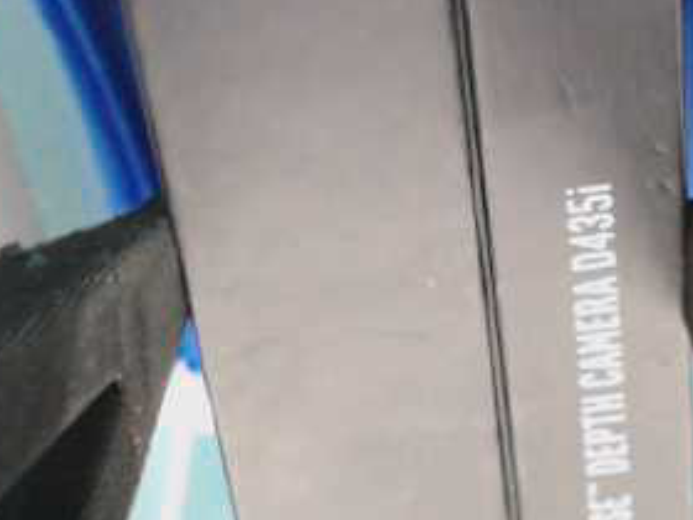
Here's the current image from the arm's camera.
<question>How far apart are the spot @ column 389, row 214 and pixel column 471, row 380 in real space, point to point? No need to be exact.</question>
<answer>21 mm</answer>
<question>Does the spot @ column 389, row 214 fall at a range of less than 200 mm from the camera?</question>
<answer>Yes</answer>
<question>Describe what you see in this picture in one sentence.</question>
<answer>A blurry close-up shows a smooth grey surface with a dark seam running down it and white lettering that includes "DEPTH CAMERA D435i", with dark pieces at the sides and blue, white and pale teal areas behind.</answer>
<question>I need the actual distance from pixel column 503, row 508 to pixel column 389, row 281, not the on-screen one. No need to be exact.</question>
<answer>30 mm</answer>
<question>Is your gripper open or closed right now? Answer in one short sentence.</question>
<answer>It looks at least partly open, with a grey object between the dark pieces at the left and right edges.</answer>
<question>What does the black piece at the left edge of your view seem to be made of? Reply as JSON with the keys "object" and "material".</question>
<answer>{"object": "black piece at the left edge", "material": "plastic or rubber"}</answer>
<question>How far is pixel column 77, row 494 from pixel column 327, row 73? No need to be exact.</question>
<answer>44 mm</answer>
